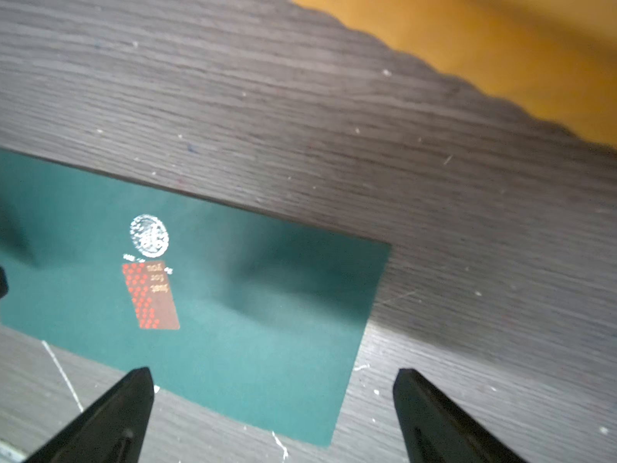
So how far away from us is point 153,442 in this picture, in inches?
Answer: 6.3
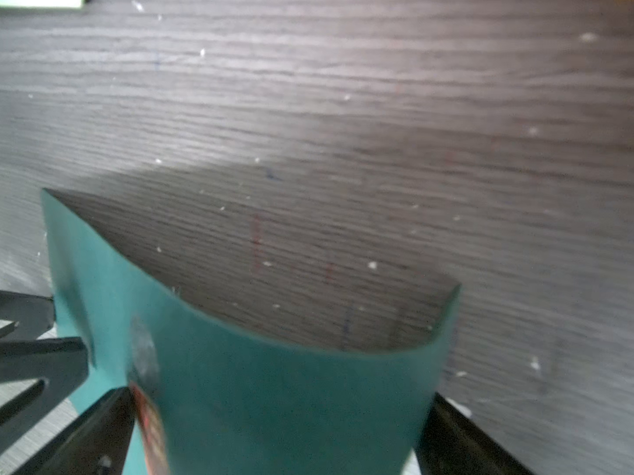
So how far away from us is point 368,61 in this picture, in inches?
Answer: 3.2
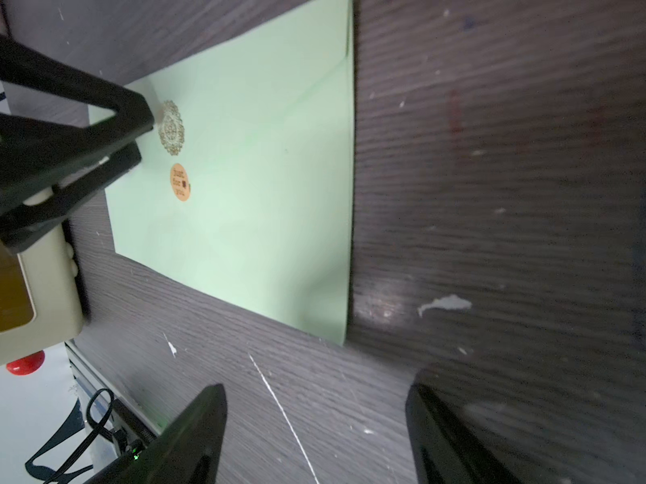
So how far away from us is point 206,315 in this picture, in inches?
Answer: 6.6
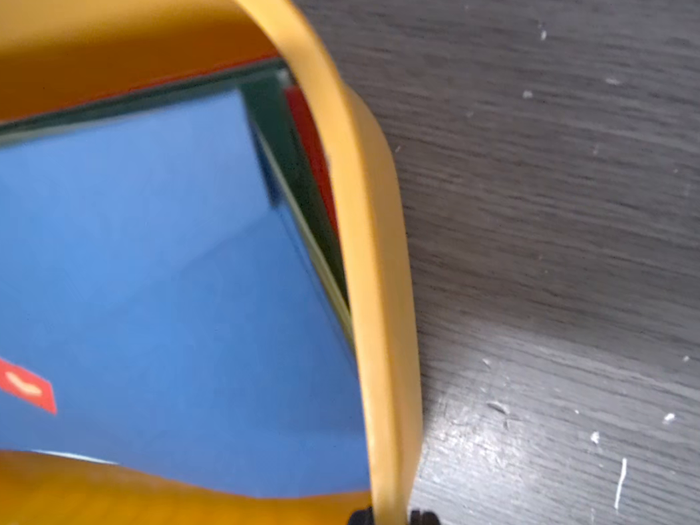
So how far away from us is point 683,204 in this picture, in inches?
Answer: 4.3
